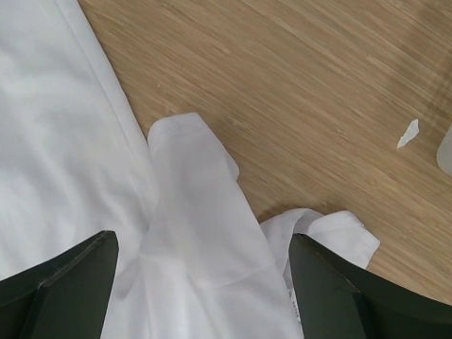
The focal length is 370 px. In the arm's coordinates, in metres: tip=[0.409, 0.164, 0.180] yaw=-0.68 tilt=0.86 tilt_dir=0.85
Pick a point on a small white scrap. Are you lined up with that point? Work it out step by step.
Small white scrap: pixel (409, 133)
Spot straight below the gripper: (196, 218)
Error right in the picture ≈ 0.184 m
Error up in the picture ≈ 0.072 m
Picture right, in the arm's axes = (cos(yaw), sin(yaw)) = (cos(-0.68), sin(-0.68)) = (0.778, -0.629)
Picture up, in the arm's axes = (-sin(yaw), cos(yaw)) = (0.629, 0.778)
Move = error right · picture right + error up · picture up = 0.184 · (0.778, -0.629) + 0.072 · (0.629, 0.778) = (0.188, -0.060) m
New position = tip + move = (0.409, 0.164) + (0.188, -0.060) = (0.597, 0.104) m
Length of the move = √(0.188² + (-0.060)²) = 0.197 m
Lined up (within 0.02 m)? 0.197 ≥ 0.02, so no
